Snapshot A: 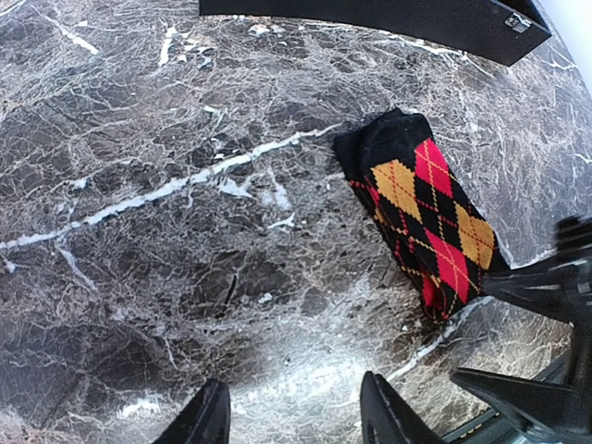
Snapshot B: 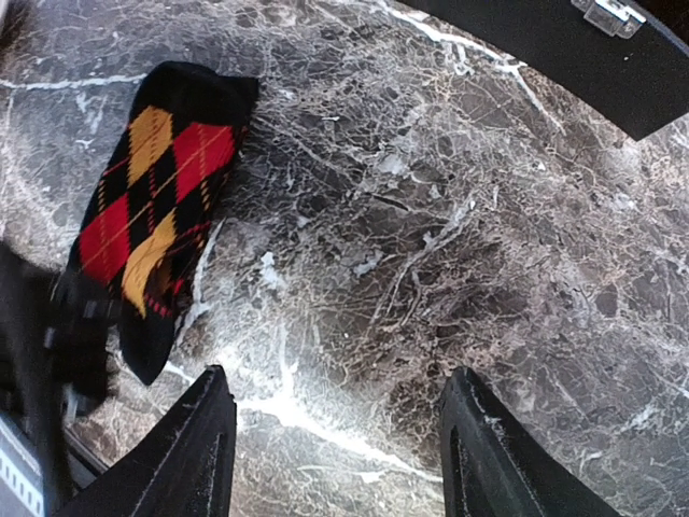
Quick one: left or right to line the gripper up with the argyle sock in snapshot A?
Right.
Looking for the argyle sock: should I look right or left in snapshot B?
Left.
